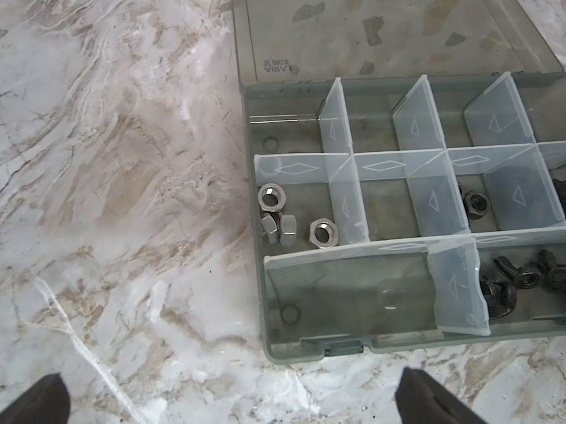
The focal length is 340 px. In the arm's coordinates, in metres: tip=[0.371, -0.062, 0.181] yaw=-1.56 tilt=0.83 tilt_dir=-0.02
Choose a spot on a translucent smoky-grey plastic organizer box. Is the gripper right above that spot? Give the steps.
Translucent smoky-grey plastic organizer box: at (409, 92)
Going straight down, the gripper lands at: (224, 362)
Gap right in the picture ≈ 0.161 m
Gap up in the picture ≈ 0.202 m
Picture right, in the arm's axes = (cos(yaw), sin(yaw)) = (cos(-1.56), sin(-1.56)) = (0.011, -1.000)
Picture up, in the arm's axes = (-sin(yaw), cos(yaw)) = (1.000, 0.011)
Move = gap right * picture right + gap up * picture up = 0.161 * (0.011, -1.000) + 0.202 * (1.000, 0.011) = (0.204, -0.159) m
New position = tip + move = (0.371, -0.062) + (0.204, -0.159) = (0.575, -0.221) m
Distance to move = sqrt(0.204^2 + (-0.159)^2) = 0.259 m
Lined up (within 0.02 m)? 0.259 >= 0.02, so no
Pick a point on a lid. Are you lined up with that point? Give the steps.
Lid: at (352, 11)
Going straight down, the gripper lands at: (224, 362)
Gap right in the picture ≈ 0.141 m
Gap up in the picture ≈ 0.328 m
Picture right, in the arm's axes = (cos(yaw), sin(yaw)) = (cos(-1.56), sin(-1.56)) = (0.011, -1.000)
Picture up, in the arm's axes = (-sin(yaw), cos(yaw)) = (1.000, 0.011)
Move = gap right * picture right + gap up * picture up = 0.141 * (0.011, -1.000) + 0.328 * (1.000, 0.011) = (0.330, -0.137) m
New position = tip + move = (0.371, -0.062) + (0.330, -0.137) = (0.701, -0.199) m
Distance to move = sqrt(0.330^2 + (-0.137)^2) = 0.357 m
Lined up (within 0.02 m)? 0.357 >= 0.02, so no
